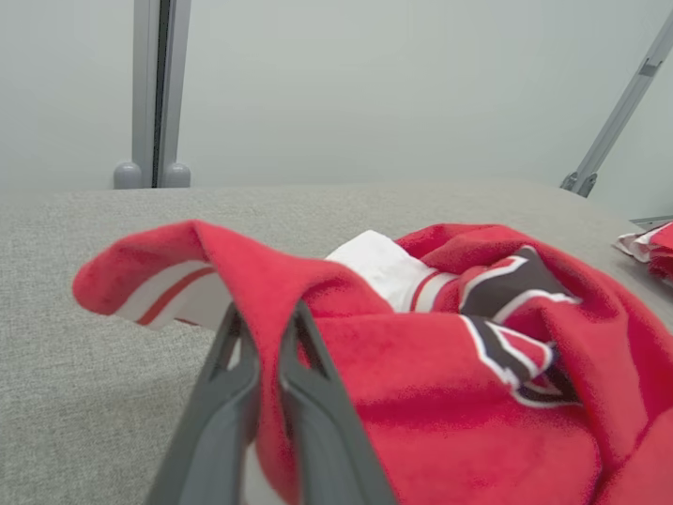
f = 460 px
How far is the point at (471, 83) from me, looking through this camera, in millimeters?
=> approximately 853 mm
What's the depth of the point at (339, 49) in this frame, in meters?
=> approximately 0.690 m
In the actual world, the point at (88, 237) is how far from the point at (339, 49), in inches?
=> approximately 21.0 in
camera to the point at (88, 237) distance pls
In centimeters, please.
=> approximately 26.8 cm
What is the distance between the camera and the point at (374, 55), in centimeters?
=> approximately 72.5 cm
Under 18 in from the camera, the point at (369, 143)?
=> no
